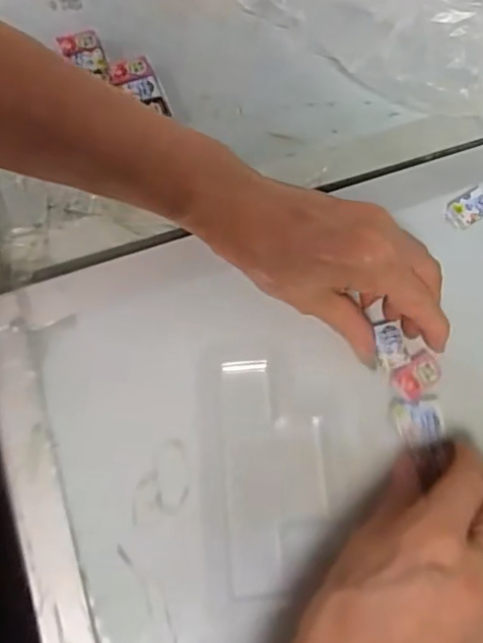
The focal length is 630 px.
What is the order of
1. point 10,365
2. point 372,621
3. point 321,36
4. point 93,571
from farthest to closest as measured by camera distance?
point 321,36
point 10,365
point 93,571
point 372,621

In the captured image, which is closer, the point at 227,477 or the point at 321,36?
the point at 227,477

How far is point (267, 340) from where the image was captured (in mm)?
357

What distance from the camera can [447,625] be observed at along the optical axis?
258 mm

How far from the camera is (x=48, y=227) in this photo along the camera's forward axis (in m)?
0.384

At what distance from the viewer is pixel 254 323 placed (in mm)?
359

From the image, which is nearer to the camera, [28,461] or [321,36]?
[28,461]

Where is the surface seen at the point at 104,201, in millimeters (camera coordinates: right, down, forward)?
(-84, -74, 386)

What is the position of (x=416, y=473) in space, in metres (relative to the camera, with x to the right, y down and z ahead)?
(0.089, 0.077, 0.319)

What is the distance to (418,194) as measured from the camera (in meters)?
0.380

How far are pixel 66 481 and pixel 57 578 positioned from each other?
0.150 feet

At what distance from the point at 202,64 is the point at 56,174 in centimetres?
17.4

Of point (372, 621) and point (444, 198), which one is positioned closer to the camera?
point (372, 621)

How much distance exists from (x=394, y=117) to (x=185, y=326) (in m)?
0.193

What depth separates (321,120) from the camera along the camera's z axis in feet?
1.319

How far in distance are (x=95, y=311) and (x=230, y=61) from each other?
19.5cm

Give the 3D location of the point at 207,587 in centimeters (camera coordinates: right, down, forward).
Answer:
(-1.6, 13.1, 32.3)

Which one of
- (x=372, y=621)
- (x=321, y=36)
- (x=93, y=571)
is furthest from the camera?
(x=321, y=36)

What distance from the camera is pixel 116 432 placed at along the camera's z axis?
0.347 metres

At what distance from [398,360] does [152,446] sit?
0.465 feet

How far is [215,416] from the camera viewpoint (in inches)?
13.73

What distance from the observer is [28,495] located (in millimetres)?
337

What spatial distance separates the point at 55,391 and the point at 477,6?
0.339 m
